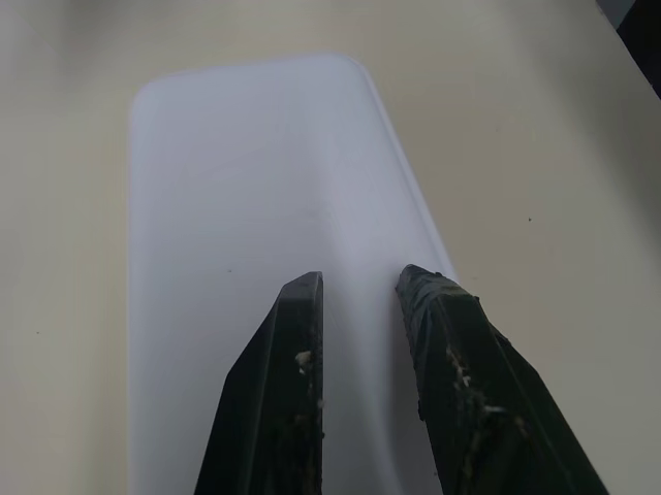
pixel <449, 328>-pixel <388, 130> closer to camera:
Pixel <449, 328>.
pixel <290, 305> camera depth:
76 millimeters.
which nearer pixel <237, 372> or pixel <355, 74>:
Pixel <237, 372>.
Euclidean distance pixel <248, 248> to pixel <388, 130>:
60 millimeters.
